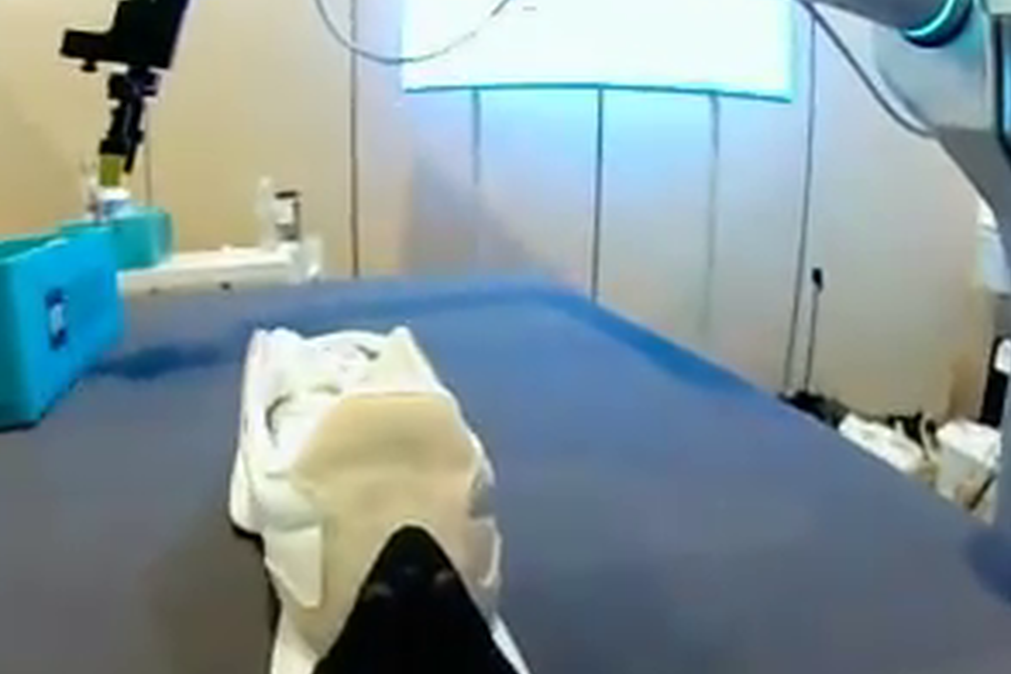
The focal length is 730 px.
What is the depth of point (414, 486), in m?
0.204
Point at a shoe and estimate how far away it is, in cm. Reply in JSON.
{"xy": [362, 524], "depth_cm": 20.2}
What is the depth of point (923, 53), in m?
0.569
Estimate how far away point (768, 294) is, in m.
2.468
